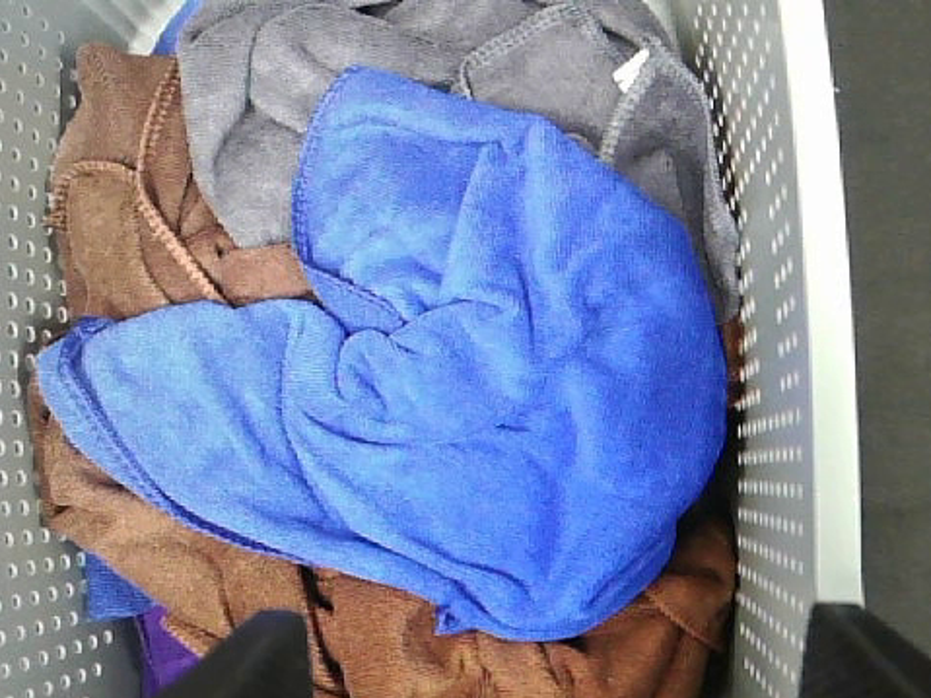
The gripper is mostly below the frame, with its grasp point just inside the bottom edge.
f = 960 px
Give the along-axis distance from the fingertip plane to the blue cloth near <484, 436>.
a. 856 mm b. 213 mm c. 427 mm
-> b
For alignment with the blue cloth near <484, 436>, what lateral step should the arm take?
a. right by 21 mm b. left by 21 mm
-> b
